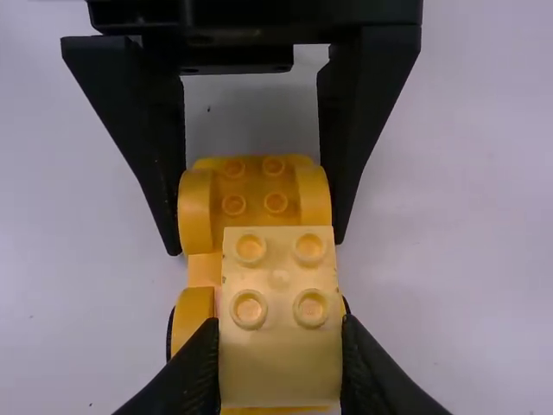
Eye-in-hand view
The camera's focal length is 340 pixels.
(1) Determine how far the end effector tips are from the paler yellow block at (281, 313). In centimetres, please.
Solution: Around 1 centimetre.
